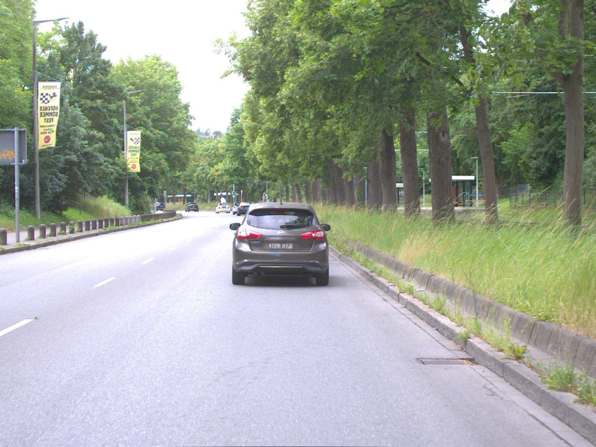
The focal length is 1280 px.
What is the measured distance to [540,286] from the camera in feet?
48.7

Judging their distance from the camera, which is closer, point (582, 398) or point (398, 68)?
point (582, 398)

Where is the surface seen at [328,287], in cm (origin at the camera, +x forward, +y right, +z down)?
(2286, 55, 114)

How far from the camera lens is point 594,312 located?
35.2 ft

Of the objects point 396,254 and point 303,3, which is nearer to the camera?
point 396,254

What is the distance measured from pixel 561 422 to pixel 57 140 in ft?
204

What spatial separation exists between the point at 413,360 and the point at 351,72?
20789 millimetres

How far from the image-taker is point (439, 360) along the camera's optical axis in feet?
41.1

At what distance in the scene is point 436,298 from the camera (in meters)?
17.7

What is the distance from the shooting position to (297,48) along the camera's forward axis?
33345 millimetres

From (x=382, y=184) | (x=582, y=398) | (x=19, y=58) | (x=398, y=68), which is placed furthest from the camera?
(x=19, y=58)

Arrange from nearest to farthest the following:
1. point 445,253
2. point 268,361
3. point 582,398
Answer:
1. point 582,398
2. point 268,361
3. point 445,253

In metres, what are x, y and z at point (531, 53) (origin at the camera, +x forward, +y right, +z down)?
(19.35, 3.53, -2.55)

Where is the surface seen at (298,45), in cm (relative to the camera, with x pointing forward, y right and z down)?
(3286, 2, -456)

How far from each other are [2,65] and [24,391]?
180 feet

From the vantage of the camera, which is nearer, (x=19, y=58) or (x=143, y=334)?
(x=143, y=334)

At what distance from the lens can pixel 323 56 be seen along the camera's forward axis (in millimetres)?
31341

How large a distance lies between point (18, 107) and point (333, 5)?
40.4 metres

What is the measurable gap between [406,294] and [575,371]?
1074 centimetres

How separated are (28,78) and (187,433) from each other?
60775 millimetres

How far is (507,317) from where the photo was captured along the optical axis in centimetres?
1398

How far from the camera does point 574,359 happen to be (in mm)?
10635

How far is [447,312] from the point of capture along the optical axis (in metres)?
16.3
